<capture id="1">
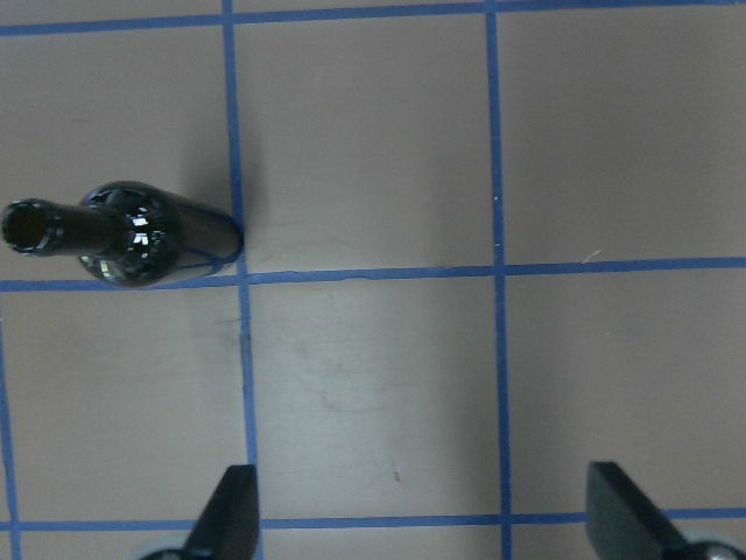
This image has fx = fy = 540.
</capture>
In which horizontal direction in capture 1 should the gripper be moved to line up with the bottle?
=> left
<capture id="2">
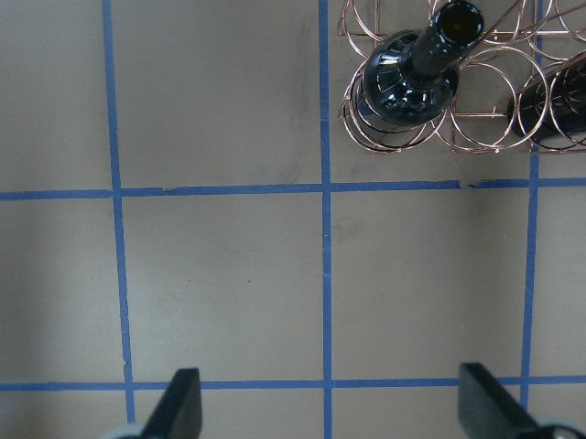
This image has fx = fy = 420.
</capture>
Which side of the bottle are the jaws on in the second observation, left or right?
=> left
